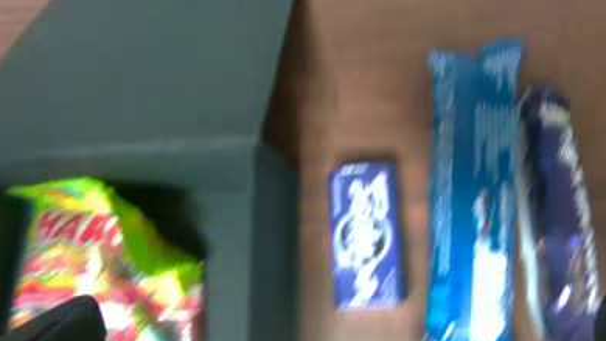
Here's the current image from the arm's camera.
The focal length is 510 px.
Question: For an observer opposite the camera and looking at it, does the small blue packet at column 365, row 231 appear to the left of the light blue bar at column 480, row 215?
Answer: no

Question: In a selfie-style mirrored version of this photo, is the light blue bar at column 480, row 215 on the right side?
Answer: no

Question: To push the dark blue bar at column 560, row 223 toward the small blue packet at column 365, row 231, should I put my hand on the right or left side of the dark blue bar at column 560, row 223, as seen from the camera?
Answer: right

